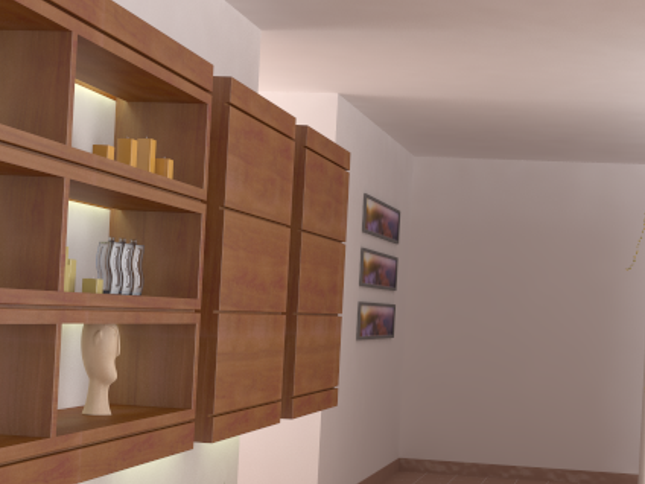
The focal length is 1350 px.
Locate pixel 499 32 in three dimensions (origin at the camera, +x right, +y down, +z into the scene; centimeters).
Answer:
(77, -91, 590)

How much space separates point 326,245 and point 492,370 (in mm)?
4840

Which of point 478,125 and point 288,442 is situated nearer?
point 288,442

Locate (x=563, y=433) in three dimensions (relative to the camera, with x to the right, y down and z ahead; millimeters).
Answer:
(1879, 1488, 10375)

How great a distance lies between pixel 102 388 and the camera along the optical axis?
3818 mm

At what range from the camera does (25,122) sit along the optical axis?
3.22m

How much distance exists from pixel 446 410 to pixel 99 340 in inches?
278

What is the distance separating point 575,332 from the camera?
10.4 meters

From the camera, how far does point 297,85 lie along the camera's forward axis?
25.1 ft

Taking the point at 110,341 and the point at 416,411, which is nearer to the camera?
the point at 110,341

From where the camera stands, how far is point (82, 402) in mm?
4116

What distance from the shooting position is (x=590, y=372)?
10.4m

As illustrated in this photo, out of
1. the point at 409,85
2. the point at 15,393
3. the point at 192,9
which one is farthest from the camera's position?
the point at 409,85

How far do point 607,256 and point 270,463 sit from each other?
3.80m

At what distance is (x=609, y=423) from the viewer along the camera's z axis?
33.8 feet

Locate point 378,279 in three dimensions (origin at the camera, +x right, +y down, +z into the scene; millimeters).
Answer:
(387, 260, 9340)

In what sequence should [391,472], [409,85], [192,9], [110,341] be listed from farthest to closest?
1. [391,472]
2. [409,85]
3. [192,9]
4. [110,341]

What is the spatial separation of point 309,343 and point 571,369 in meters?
5.10

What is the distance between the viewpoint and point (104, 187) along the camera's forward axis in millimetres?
3425

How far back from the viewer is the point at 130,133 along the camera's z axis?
4.28 m

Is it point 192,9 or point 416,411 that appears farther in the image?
point 416,411

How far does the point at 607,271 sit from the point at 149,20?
6.36 metres

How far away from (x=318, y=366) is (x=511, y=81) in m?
2.07
